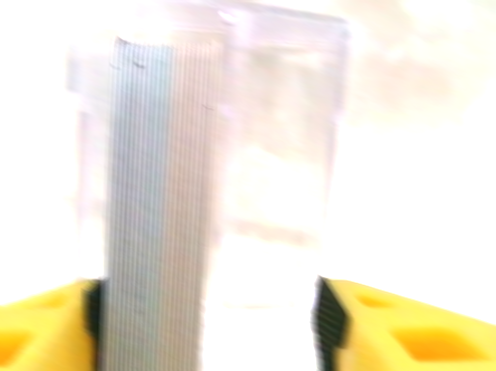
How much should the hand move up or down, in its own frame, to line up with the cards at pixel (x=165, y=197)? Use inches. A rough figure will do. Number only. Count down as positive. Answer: -1
